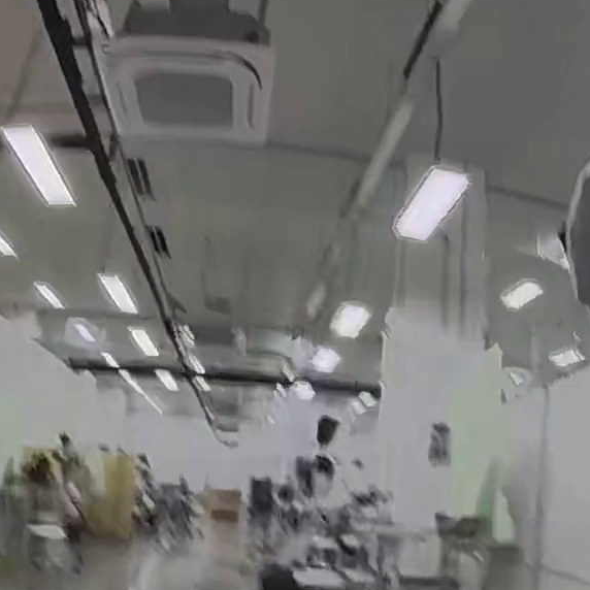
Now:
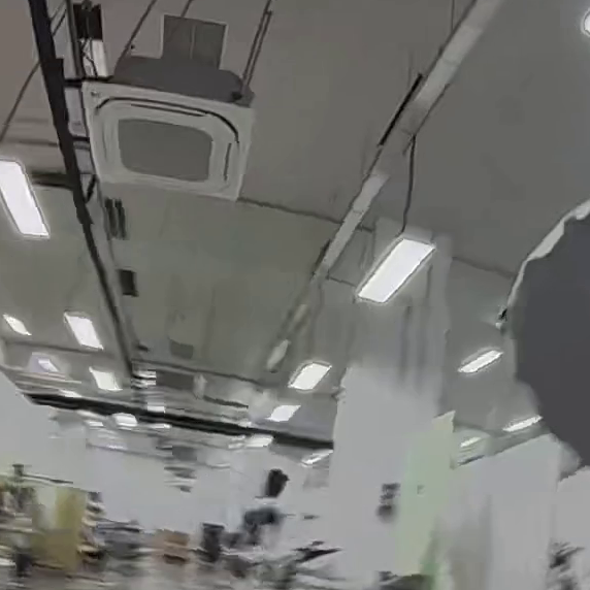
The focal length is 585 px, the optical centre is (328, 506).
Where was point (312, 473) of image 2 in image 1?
[360, 419]
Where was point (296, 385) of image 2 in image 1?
[338, 331]
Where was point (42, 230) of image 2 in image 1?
[67, 197]
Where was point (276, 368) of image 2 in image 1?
[317, 315]
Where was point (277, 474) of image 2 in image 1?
[327, 421]
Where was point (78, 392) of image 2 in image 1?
[118, 356]
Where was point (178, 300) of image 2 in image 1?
[211, 254]
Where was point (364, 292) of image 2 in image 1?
[402, 229]
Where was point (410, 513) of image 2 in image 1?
[462, 453]
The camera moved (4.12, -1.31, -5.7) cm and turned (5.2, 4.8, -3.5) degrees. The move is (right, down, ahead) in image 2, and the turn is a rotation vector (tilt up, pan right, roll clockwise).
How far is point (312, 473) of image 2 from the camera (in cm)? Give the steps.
Match in image 1: (360, 419)
Lens distortion: small
Corrected for the turn = (360, 419) rotated by (-5.2, -4.8, 3.5) degrees = (314, 473)
Shift in x = 314 - 312 = 2 px, too small to triangulate
Depth by eye: about 831.6 cm
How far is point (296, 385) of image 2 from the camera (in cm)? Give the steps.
Match in image 1: (338, 331)
Lens distortion: too large to triangulate
Depth by eye: about 852.0 cm
